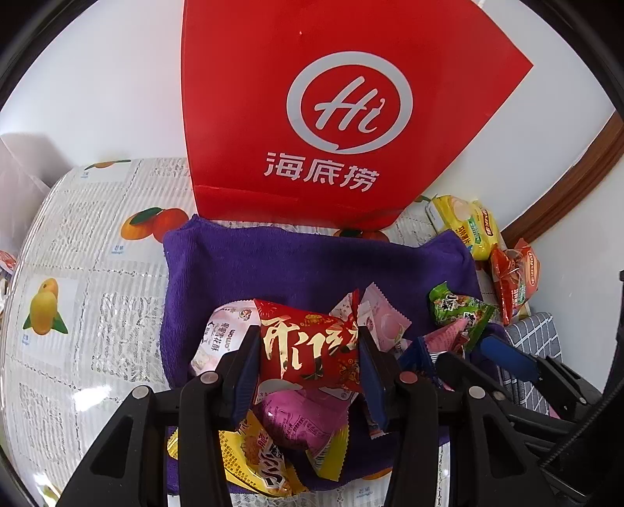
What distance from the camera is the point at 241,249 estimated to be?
20.1 centimetres

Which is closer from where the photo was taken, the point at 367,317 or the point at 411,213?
the point at 367,317

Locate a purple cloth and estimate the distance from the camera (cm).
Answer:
[273, 269], 21.4 cm

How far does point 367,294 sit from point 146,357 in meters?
0.20

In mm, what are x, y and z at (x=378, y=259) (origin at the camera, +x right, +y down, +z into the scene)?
(73, -13, 238)

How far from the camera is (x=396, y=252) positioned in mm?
240

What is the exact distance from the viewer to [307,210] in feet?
0.77

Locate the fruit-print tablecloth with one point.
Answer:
[78,273]

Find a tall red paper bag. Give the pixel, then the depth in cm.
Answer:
(324, 109), 12.8 cm

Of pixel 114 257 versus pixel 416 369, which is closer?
pixel 416 369

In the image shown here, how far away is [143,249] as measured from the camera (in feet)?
0.66

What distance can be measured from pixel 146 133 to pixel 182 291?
0.24 m

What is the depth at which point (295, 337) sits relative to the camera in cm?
10.6

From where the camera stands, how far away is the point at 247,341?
0.10m

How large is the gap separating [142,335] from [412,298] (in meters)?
0.28

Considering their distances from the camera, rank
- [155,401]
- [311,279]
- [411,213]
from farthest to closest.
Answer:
[411,213], [311,279], [155,401]

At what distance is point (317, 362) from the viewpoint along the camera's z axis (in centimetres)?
10.4

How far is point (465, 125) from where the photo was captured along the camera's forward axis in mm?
129

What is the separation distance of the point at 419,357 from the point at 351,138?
16.7cm

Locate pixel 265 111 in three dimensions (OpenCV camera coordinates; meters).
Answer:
(-0.027, -0.103, 0.128)
